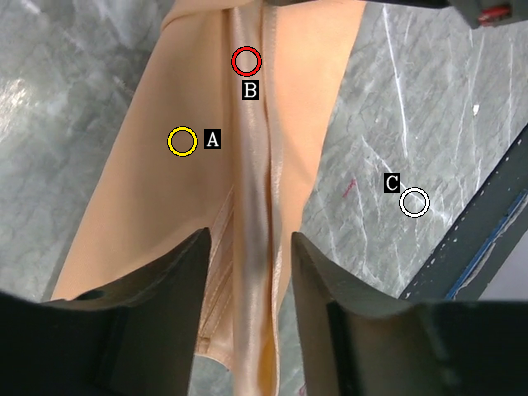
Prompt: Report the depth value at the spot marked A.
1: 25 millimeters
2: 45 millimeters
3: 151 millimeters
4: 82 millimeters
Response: 3

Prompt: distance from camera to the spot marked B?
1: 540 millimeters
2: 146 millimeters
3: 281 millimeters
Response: 2

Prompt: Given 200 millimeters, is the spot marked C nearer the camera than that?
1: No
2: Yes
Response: 1

